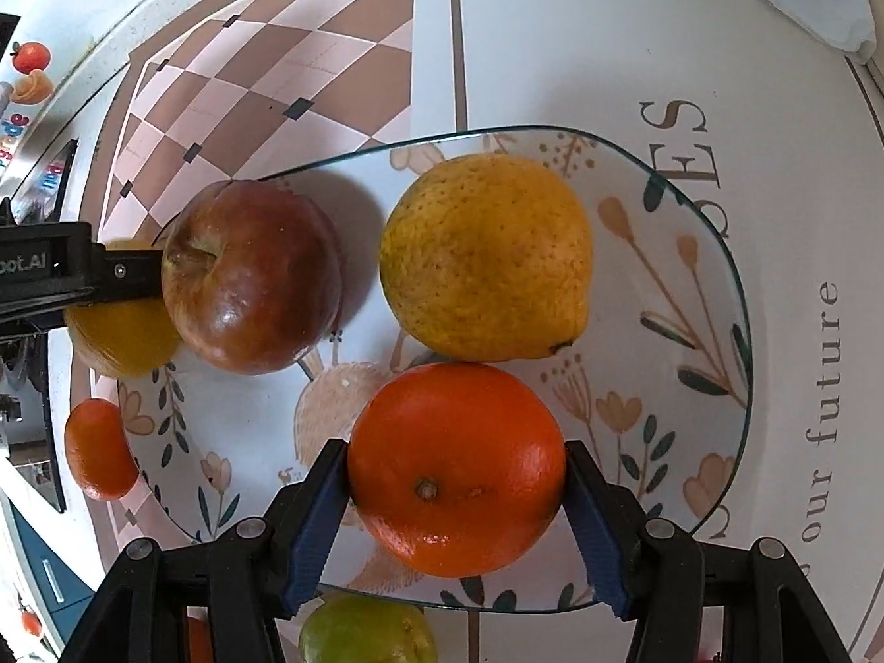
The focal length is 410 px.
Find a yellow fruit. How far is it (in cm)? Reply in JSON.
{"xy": [487, 244], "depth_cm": 8.7}
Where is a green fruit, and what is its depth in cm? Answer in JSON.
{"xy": [370, 652], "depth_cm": 11.2}
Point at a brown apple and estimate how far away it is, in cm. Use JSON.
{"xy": [252, 268], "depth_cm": 10.2}
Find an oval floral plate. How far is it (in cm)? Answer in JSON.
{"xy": [655, 387], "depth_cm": 12.1}
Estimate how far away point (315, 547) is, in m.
0.077
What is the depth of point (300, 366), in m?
0.159
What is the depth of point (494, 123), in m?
0.147
